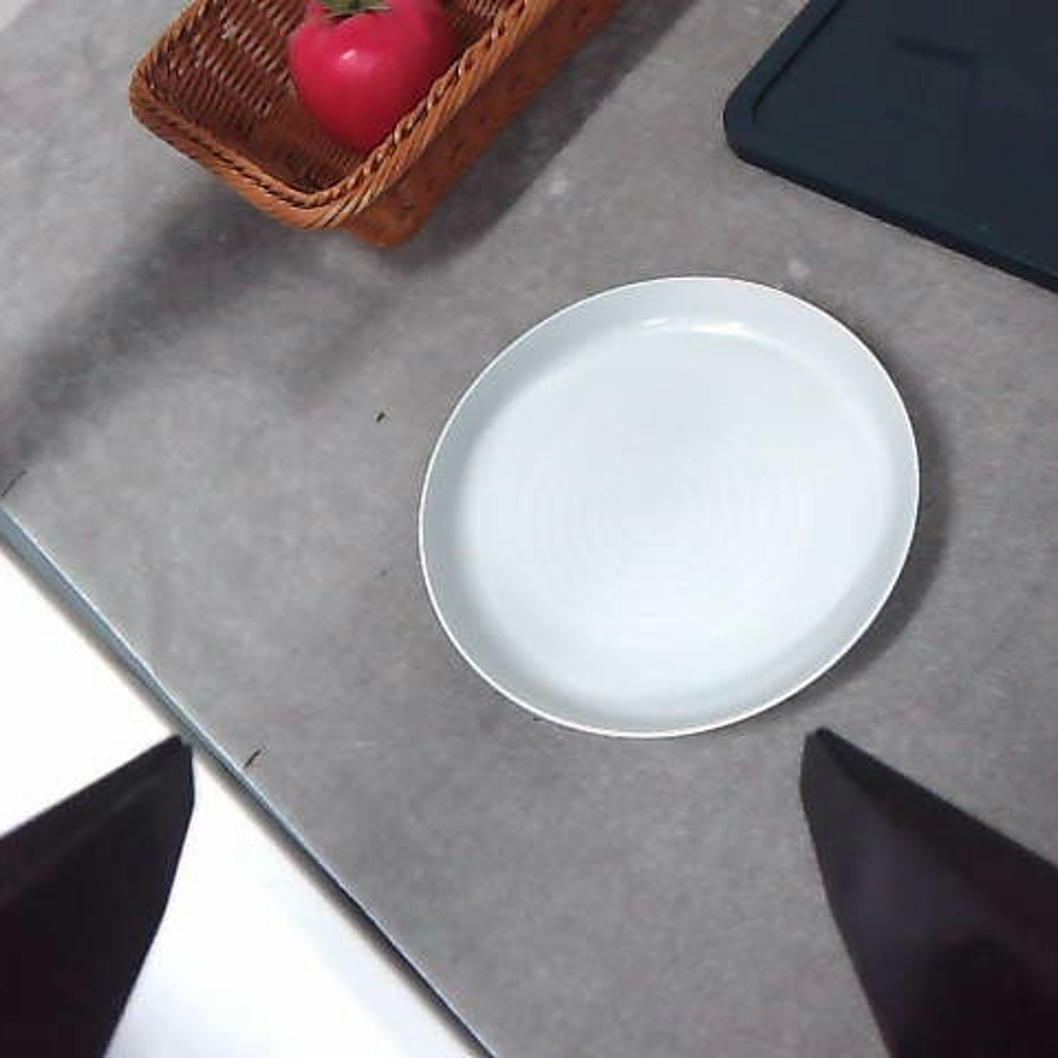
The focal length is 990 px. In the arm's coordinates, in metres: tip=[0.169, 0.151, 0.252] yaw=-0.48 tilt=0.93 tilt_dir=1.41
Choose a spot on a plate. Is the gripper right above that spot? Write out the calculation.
Plate: at (668, 497)
Going straight down, the gripper lands at: (779, 945)
Offset right in the image ≈ -0.020 m
Offset up in the image ≈ 0.158 m
Image right, in the arm's axes = (cos(yaw), sin(yaw)) = (cos(-0.48), sin(-0.48)) = (0.887, -0.462)
Image up, in the arm's axes = (-sin(yaw), cos(yaw)) = (0.462, 0.887)
Move = offset right × image right + offset up × image up = -0.020 × (0.887, -0.462) + 0.158 × (0.462, 0.887) = (0.055, 0.149) m
Goal = tip + move = (0.169, 0.151) + (0.055, 0.149) = (0.224, 0.300) m
Distance to move = √(0.055² + 0.149²) = 0.159 m
Lined up (within 0.02 m)? 0.159 ≥ 0.02, so no
